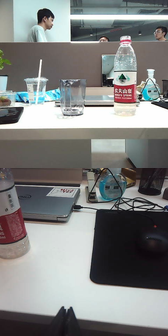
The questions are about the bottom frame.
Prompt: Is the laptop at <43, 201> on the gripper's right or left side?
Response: Left, I think.

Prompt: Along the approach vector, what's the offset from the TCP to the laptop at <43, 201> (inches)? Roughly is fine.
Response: Close to 17 inches.

